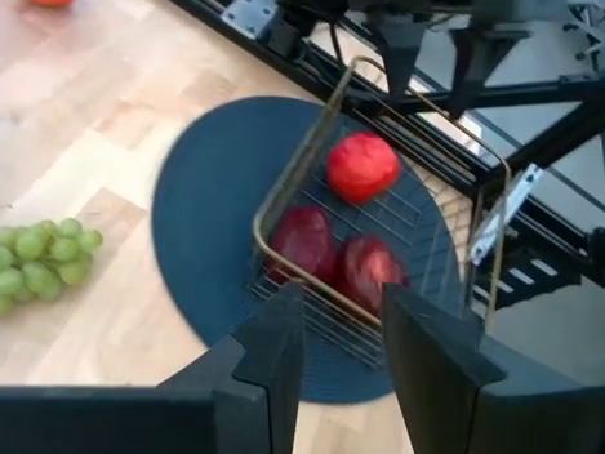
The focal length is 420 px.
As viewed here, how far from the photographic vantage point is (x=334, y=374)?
407 millimetres

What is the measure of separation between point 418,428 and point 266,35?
563 millimetres

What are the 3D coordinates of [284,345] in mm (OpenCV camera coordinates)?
(-3, 20, 71)

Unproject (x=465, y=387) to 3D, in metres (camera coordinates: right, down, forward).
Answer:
(0.024, 0.023, 0.060)

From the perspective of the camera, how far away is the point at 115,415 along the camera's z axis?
35 mm

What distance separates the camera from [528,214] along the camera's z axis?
658 millimetres

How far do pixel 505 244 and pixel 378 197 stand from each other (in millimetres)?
265

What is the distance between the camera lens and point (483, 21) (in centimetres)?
27.5

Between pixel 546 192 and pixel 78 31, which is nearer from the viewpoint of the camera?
pixel 78 31

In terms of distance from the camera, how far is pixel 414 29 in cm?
36.5

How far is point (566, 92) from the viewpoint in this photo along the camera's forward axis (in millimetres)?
472

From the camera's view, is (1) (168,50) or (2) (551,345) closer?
(1) (168,50)

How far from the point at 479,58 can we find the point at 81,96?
0.374m

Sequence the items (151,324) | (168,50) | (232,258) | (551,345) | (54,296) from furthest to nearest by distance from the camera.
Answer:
(551,345), (168,50), (232,258), (151,324), (54,296)

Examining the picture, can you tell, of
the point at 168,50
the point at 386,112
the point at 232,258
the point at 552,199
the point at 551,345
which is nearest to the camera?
the point at 232,258

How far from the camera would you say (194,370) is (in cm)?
6.2

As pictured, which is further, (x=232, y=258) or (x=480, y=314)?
(x=480, y=314)

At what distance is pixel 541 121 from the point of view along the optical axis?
2.626 m

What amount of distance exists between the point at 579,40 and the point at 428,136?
3.898 m

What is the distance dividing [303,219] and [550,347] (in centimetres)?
175.2

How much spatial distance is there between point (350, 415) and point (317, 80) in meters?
0.416

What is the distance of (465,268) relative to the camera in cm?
54.8

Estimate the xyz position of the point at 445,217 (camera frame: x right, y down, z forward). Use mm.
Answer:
(199, -13, 582)
